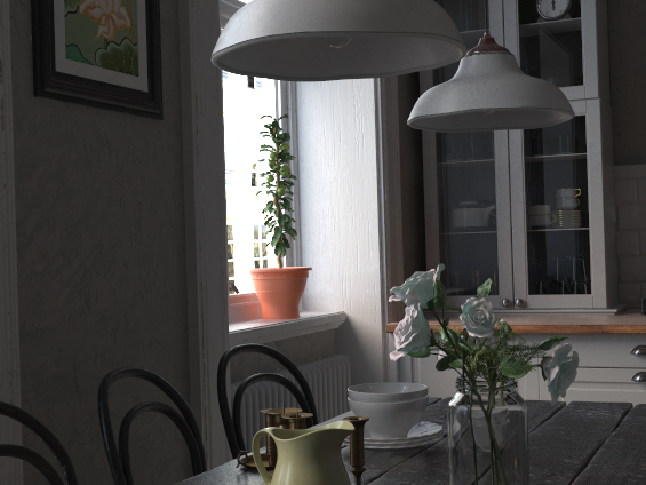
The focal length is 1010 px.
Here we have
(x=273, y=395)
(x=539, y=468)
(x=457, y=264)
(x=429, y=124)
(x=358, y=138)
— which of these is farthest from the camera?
(x=457, y=264)

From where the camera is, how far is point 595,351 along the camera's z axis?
392 centimetres

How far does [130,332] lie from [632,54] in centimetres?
304

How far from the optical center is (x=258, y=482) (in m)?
1.96

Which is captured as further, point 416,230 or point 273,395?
point 416,230

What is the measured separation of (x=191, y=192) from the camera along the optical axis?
2.86 metres

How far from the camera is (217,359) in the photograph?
295 cm

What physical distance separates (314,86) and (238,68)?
2.83 meters

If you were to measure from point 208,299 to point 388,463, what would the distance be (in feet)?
3.25

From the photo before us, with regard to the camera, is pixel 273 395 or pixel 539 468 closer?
pixel 539 468

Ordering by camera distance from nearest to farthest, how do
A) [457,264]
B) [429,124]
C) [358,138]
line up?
[429,124]
[358,138]
[457,264]

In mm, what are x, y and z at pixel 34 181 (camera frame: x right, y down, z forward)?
(-651, -138, 2280)

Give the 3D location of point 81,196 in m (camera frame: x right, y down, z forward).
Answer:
(-0.58, -0.11, 2.44)

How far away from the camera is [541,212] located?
14.6ft

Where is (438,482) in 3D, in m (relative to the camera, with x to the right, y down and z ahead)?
(0.22, 0.45, 1.91)

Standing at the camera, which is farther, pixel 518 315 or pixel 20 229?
pixel 518 315

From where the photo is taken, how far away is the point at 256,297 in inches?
161

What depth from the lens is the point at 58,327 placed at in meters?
2.34

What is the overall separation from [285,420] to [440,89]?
0.84 metres

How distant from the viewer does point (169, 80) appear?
2.82 m

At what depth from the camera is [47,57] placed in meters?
2.30

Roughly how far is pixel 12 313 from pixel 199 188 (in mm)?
853

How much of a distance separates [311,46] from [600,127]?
295 centimetres
